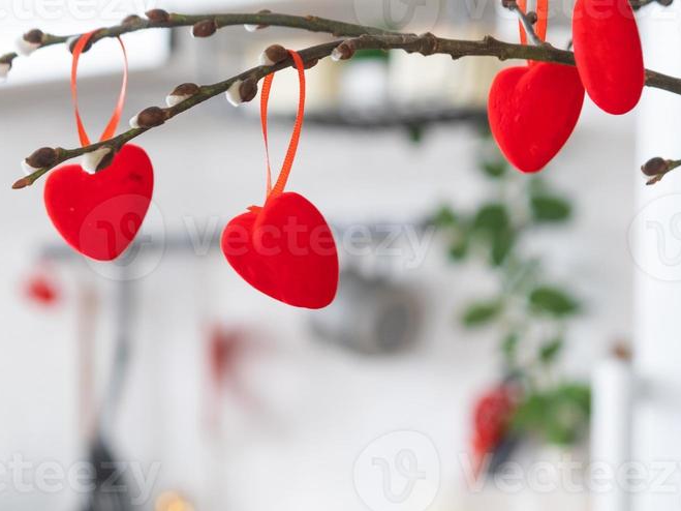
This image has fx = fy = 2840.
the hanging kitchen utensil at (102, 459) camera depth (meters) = 3.23
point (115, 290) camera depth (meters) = 3.26
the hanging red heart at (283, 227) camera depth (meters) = 1.09
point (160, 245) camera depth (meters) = 3.18
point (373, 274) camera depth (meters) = 3.04
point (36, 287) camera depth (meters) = 3.27
